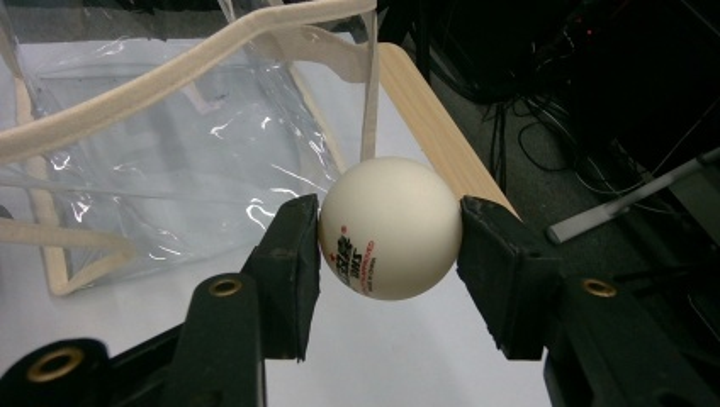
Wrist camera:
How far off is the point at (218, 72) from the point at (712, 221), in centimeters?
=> 157.0 centimetres
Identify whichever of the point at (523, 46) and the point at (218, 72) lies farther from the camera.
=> The point at (523, 46)
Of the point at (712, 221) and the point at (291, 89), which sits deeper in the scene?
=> The point at (712, 221)
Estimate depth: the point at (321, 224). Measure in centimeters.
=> 9.3 centimetres
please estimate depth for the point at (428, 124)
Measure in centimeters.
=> 47.3 centimetres
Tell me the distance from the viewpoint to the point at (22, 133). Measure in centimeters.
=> 11.0 centimetres
